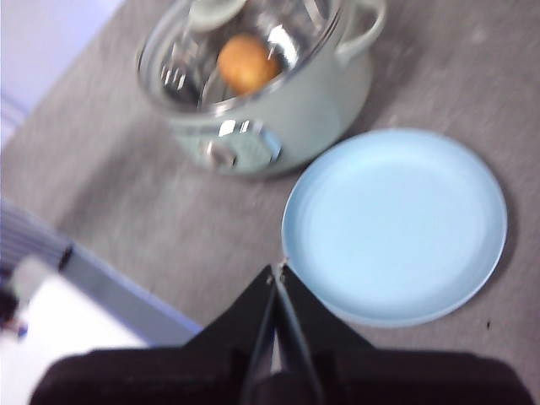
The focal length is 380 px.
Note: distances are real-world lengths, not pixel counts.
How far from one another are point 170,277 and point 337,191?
21.9 centimetres

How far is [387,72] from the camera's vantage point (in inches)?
18.37

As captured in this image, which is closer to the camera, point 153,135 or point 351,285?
point 351,285

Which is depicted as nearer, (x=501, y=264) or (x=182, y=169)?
(x=501, y=264)

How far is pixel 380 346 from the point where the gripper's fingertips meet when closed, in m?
0.237

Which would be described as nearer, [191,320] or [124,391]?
[124,391]

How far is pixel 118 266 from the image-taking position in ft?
1.597

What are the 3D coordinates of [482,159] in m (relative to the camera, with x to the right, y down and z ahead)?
(0.200, -0.041, 0.372)

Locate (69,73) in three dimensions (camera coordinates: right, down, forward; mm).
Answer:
(-425, -262, 785)

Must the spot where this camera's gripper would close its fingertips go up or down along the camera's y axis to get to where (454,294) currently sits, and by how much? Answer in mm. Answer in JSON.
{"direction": "down", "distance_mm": 52}

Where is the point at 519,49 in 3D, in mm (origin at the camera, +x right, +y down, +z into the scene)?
(261, -164, 410)

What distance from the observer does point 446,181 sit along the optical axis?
14.55 inches

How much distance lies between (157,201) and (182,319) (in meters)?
0.172

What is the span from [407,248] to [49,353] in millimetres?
436

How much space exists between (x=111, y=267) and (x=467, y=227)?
0.414 metres

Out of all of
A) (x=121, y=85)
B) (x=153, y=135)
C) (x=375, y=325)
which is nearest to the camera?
(x=375, y=325)

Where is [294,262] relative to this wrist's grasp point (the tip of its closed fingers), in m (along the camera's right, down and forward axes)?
(0.018, 0.035, 0.243)

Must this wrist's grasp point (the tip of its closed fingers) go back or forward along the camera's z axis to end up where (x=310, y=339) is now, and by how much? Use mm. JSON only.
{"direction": "back", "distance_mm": 51}

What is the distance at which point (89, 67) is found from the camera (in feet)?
2.503

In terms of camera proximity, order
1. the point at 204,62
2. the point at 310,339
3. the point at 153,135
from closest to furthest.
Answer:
the point at 310,339, the point at 204,62, the point at 153,135

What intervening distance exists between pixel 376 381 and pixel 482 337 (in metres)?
0.303

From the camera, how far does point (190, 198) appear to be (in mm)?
494

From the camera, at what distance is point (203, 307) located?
1.353 feet

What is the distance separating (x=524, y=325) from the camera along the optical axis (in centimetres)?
29.7

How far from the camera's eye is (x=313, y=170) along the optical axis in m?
0.415

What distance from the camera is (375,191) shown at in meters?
0.395

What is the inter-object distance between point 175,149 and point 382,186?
12.03 inches
